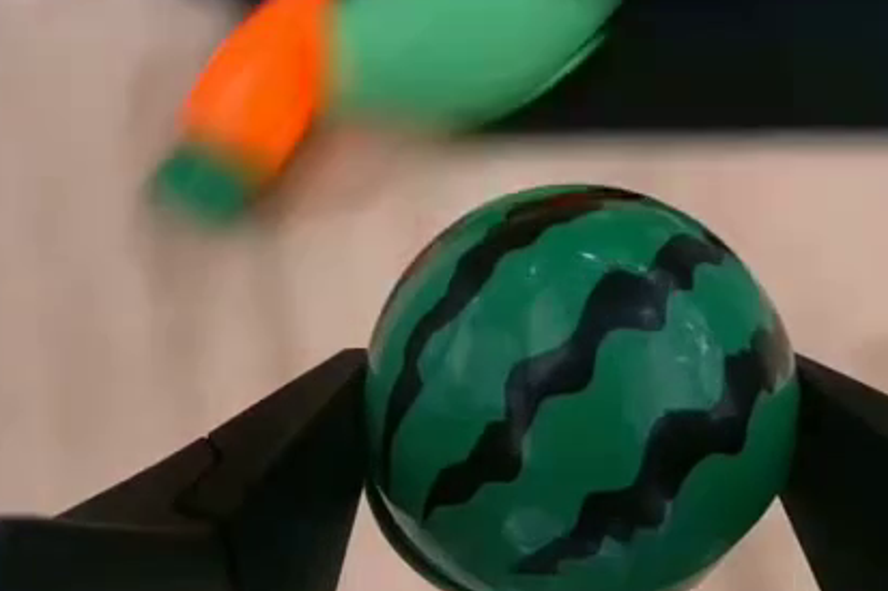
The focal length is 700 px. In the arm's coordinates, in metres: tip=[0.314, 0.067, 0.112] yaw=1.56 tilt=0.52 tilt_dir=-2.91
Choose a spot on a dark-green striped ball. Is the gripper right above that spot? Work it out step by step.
Dark-green striped ball: pixel (579, 400)
Going straight down, the gripper lands at: (579, 378)
Offset right in the picture ≈ 0.001 m
Offset up in the picture ≈ -0.002 m
Picture right, in the arm's axes = (cos(yaw), sin(yaw)) = (cos(1.56), sin(1.56)) = (0.011, 1.000)
Picture up, in the arm's axes = (-sin(yaw), cos(yaw)) = (-1.000, 0.011)
Move = offset right · picture right + offset up · picture up = 0.001 · (0.011, 1.000) + (-0.002) · (-1.000, 0.011) = (0.002, 0.001) m
Goal = tip + move = (0.314, 0.067) + (0.002, 0.001) = (0.316, 0.068) m
Distance to move = √(0.002² + 0.001²) = 0.002 m
Lined up (within 0.02 m)? 0.002 < 0.02, so yes
